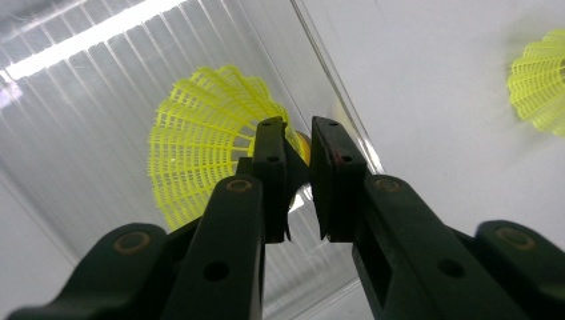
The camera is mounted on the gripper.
- In three-dimensional space, how far apart are the point at (421, 135) and the pinched yellow shuttlecock located at (207, 160)? Answer in centimeters. No need to be exact. Just the number.
= 13
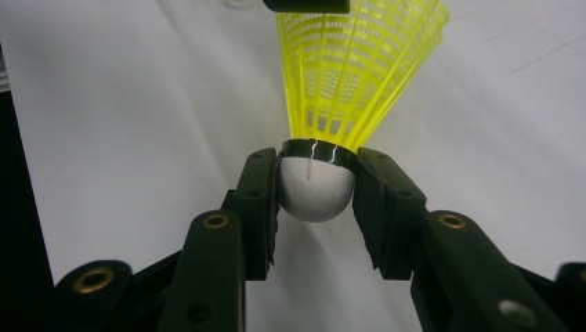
- In three-dimensional space, how far apart are the skirt located at (353, 68) and the point at (216, 173)? Answer in centimeters. No need to be exact. Just the number.
= 8
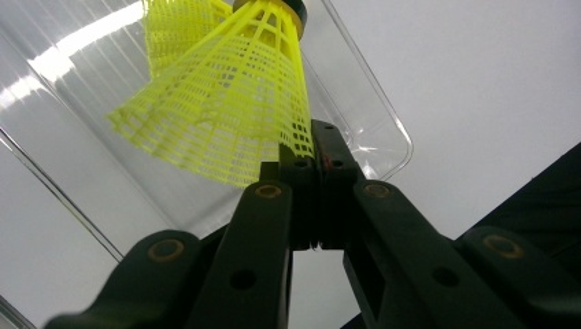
- In three-dimensional space, how far apart are the point at (92, 202) and the point at (137, 215)? Answer in centimeters. No need to be exact. Just the number.
= 3
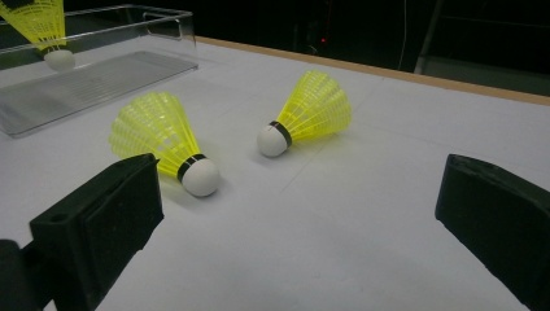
- In three-dimensional space, how far apart are the point at (195, 51) and the point at (331, 21)? Answer in centimeters. No need to be exact. Just the number.
= 133
